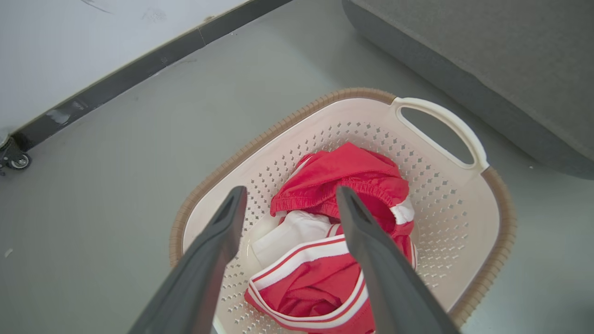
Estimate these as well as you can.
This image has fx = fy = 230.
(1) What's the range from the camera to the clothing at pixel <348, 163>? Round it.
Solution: 31 cm
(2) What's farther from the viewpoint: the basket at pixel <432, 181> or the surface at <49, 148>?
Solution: the surface at <49, 148>
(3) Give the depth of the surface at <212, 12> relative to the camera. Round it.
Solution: 55 cm
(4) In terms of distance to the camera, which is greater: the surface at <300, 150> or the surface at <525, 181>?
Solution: the surface at <525, 181>
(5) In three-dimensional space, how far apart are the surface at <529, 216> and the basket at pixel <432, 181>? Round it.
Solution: 25 cm
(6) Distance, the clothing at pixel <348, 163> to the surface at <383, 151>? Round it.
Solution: 6 cm
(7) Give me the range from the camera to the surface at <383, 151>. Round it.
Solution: 32 cm
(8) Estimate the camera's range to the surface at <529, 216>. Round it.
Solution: 37 cm
